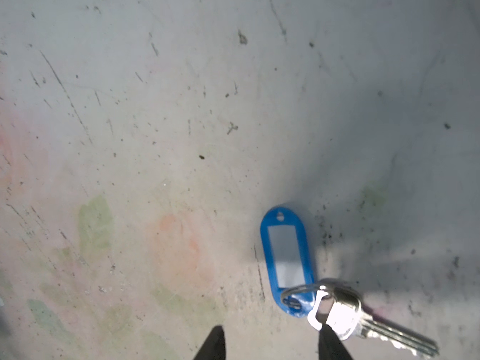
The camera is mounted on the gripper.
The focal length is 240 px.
How far must the fingertips go to be at the blue-tagged key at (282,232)? A rough figure will do. The gap between the jaw tips and the blue-tagged key is about 4 cm.
